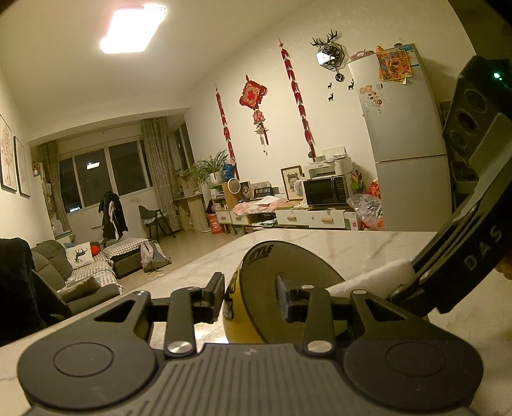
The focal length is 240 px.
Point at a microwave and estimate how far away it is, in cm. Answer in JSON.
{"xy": [322, 191], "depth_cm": 211.5}
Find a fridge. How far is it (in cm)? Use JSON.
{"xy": [400, 114], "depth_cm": 122.3}
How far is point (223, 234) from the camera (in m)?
3.594
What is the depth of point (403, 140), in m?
1.278
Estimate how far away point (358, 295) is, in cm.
9.3
